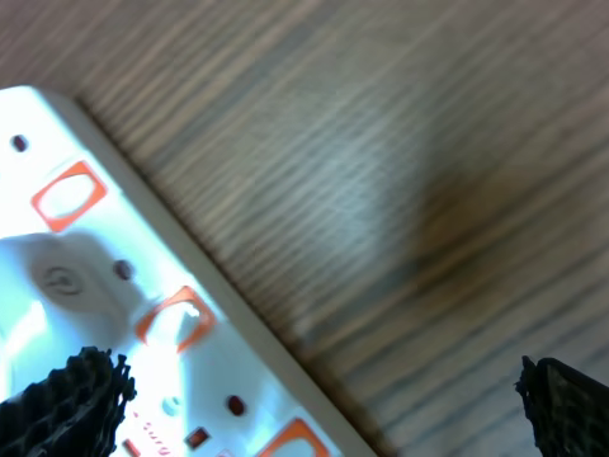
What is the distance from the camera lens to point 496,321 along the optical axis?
0.130 m

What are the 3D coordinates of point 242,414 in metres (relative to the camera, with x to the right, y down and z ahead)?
(-0.019, 0.058, 0.129)

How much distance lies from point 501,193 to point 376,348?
66 millimetres

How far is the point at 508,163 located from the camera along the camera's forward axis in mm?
126

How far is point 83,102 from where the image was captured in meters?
0.162

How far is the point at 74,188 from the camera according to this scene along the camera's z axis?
5.41 inches

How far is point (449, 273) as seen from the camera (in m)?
0.133

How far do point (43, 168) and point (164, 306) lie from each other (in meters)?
0.060

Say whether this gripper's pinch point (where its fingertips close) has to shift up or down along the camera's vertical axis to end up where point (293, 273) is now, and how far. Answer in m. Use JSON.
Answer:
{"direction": "up", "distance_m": 0.019}

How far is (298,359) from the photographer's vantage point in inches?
5.80

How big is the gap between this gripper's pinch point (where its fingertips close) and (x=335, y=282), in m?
0.050

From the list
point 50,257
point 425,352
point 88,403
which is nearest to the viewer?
point 88,403

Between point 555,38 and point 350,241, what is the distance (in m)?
0.090

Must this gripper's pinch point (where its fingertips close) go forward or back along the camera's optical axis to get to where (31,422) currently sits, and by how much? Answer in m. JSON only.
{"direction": "back", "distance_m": 0.027}

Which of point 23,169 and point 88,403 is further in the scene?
point 23,169

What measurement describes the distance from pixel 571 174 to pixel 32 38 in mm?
201

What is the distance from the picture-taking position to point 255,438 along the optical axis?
12.7 cm

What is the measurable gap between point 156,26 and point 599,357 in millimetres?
188

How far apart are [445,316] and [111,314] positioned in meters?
0.103

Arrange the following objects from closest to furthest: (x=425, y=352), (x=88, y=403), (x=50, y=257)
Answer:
(x=88, y=403)
(x=50, y=257)
(x=425, y=352)

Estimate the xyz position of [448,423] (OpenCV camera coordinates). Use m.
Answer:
(0.048, 0.065, 0.135)

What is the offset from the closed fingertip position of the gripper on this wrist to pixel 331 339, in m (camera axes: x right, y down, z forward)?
(0.003, 0.004, 0.049)

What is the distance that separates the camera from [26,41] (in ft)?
0.545

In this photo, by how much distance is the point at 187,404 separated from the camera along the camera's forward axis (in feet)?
0.429

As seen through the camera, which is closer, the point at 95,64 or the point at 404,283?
the point at 404,283

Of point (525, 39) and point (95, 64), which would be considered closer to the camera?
point (525, 39)

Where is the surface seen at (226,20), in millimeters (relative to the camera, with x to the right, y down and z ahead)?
(-27, -73, 146)
